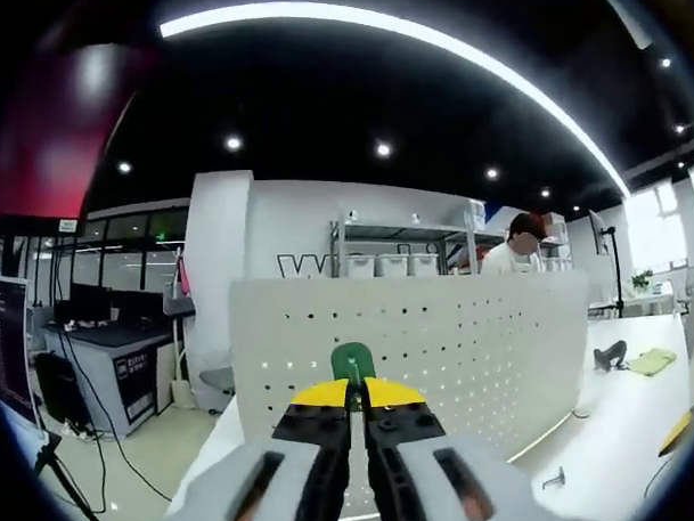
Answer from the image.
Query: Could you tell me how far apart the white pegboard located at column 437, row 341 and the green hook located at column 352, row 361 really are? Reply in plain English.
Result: The direct distance between the white pegboard located at column 437, row 341 and the green hook located at column 352, row 361 works out to 0.17 metres.
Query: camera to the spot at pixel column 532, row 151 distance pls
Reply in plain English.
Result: The estimated depth of the spot at pixel column 532, row 151 from the camera is 2.44 metres.
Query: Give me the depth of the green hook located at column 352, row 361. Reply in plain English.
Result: The green hook located at column 352, row 361 has a depth from the camera of 0.13 metres.
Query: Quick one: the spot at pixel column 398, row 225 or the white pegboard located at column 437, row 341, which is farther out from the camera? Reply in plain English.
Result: Checking the white pegboard located at column 437, row 341 against the spot at pixel column 398, row 225, the farther from the camera turns out to be the spot at pixel column 398, row 225.
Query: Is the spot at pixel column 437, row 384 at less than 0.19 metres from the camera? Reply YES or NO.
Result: NO
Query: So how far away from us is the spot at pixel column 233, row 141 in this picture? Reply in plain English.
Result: The spot at pixel column 233, row 141 is at a depth of 1.97 metres.
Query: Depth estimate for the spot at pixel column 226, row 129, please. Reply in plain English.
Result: The spot at pixel column 226, row 129 is at a depth of 2.19 metres.
